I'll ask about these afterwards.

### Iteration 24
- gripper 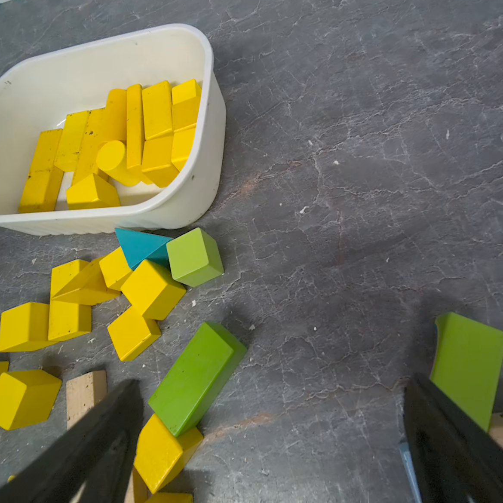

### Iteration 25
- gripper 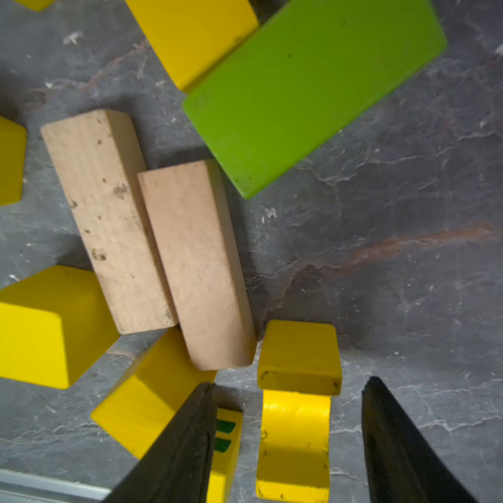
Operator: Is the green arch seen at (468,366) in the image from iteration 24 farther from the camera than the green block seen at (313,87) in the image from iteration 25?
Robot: Yes

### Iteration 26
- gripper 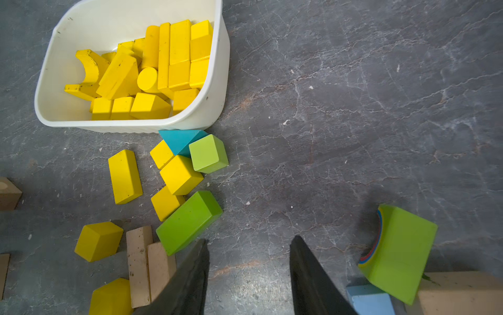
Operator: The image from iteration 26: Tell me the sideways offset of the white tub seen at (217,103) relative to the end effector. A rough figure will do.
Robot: Left 35mm

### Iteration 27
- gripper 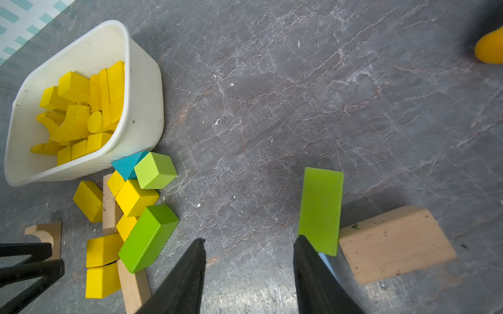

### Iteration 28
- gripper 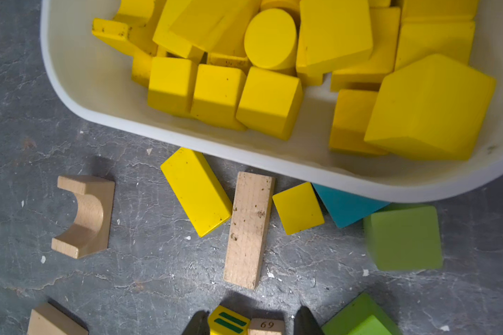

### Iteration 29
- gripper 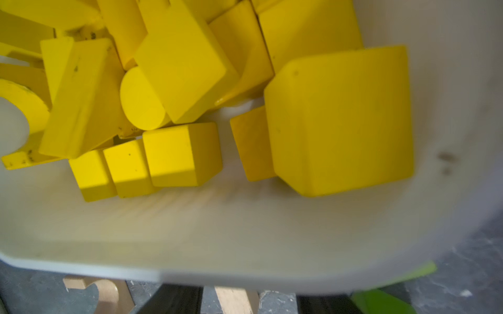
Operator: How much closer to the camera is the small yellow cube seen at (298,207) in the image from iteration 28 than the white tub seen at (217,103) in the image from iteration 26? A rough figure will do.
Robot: 55mm
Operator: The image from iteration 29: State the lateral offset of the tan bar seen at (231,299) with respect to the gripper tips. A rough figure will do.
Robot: Left 12mm
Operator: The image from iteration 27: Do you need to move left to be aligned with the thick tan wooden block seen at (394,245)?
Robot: No
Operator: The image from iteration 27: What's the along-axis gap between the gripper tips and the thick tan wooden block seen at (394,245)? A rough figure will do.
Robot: 18mm
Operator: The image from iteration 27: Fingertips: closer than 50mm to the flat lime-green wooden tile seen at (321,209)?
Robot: No
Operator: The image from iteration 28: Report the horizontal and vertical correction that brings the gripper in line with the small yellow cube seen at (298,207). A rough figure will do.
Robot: Right 29mm, then up 18mm
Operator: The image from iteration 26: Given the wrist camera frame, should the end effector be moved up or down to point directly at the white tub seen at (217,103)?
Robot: Up
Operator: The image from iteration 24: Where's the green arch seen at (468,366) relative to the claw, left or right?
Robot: Right
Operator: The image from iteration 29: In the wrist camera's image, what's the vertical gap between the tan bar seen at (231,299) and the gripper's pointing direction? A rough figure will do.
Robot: Down 55mm
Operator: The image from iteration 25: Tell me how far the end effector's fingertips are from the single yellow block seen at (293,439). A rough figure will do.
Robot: 33mm
